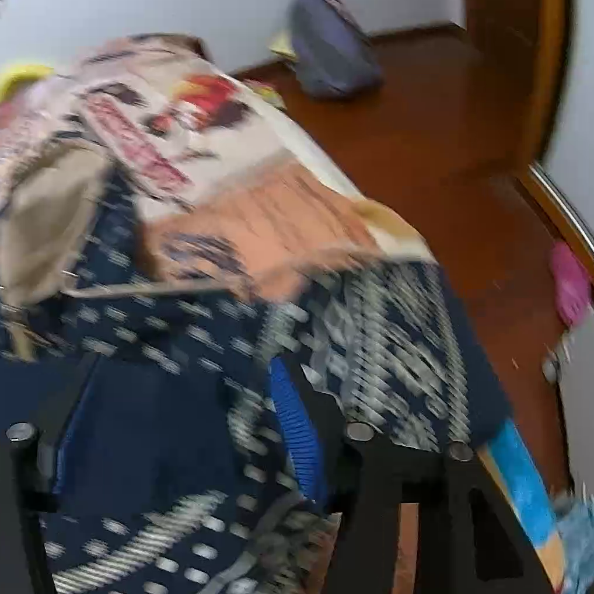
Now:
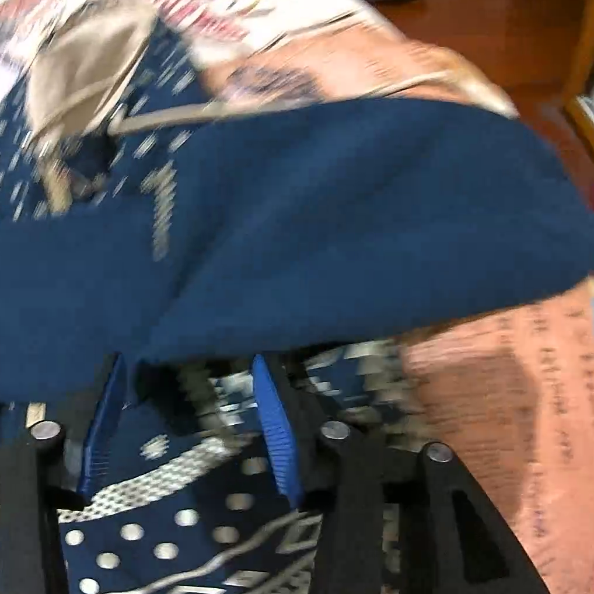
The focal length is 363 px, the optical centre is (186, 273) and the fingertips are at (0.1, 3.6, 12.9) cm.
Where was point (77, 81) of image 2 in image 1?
[38, 237]
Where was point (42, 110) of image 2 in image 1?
[9, 270]
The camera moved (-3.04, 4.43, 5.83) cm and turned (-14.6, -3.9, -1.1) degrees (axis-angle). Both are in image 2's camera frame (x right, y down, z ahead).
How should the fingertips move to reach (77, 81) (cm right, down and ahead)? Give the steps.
Match in image 1: (38, 237)
Lens distortion: too large to triangulate
Estimated depth ≈ 27.2 cm
Right of the camera ≈ -9.4 cm
Down from the camera ≈ -16.6 cm
From the fingertips = (right, down, depth) − fingertips = (-9.4, -16.6, 27.2) − (0.1, 3.6, 12.9) = (-9.5, -20.2, 14.3) cm
Between the fingers? no
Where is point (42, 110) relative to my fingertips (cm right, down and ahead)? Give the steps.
Match in image 1: (9, 270)
Lens distortion: too large to triangulate
Estimated depth ≈ 26.2 cm
Right of the camera ≈ -11.9 cm
Down from the camera ≈ -13.6 cm
From the fingertips = (right, down, depth) − fingertips = (-11.9, -13.6, 26.2) − (0.1, 3.6, 12.9) = (-12.0, -17.2, 13.3) cm
Between the fingers? no
